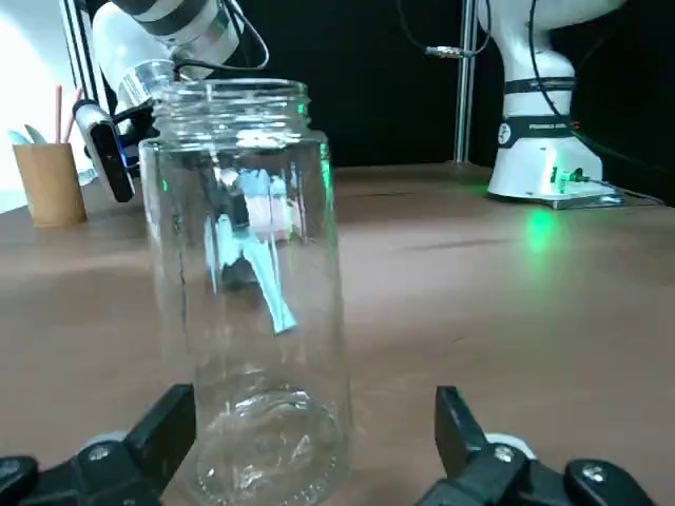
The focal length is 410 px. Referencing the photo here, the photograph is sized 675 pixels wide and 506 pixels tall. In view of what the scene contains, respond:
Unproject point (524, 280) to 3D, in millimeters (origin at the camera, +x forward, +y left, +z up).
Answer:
(399, -181, -22)

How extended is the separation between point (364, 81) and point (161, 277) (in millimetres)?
1271

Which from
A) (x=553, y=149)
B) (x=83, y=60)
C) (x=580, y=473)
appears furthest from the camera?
(x=83, y=60)

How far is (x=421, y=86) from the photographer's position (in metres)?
1.328

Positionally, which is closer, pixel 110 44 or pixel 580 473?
pixel 580 473

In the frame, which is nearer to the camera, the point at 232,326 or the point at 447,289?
the point at 232,326

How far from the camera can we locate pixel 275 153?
0.467ft

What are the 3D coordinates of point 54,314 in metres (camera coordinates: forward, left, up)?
(0.354, 0.249, -0.049)

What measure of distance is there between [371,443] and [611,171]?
31.37 inches

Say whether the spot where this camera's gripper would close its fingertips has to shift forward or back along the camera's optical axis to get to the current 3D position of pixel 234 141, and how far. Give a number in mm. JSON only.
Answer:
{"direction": "back", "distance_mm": 19}

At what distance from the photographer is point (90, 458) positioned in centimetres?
9.4

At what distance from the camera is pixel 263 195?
14.9 centimetres

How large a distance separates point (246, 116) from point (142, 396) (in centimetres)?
19.1

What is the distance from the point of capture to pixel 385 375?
259mm

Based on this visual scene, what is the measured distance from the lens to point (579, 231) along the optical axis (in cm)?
56.1

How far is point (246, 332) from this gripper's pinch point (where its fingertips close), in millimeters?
39

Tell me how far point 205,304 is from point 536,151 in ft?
2.279

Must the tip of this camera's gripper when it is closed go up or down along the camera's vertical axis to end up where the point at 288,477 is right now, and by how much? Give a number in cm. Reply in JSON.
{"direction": "down", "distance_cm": 4.4}

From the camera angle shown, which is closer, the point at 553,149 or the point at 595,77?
the point at 553,149

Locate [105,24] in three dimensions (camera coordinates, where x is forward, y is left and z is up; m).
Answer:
(0.587, 0.338, 0.339)

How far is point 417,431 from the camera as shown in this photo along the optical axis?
0.693 ft

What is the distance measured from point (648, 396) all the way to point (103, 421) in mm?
307

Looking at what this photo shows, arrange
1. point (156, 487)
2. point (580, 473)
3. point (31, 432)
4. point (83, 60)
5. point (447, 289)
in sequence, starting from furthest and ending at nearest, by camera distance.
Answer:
point (83, 60)
point (447, 289)
point (31, 432)
point (156, 487)
point (580, 473)

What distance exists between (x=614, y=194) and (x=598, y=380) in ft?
1.987

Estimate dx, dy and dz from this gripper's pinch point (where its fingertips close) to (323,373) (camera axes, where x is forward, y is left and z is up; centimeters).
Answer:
(4.3, 0.0, -0.5)

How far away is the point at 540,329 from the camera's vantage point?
1.012 feet

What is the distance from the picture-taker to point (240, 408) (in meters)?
0.180
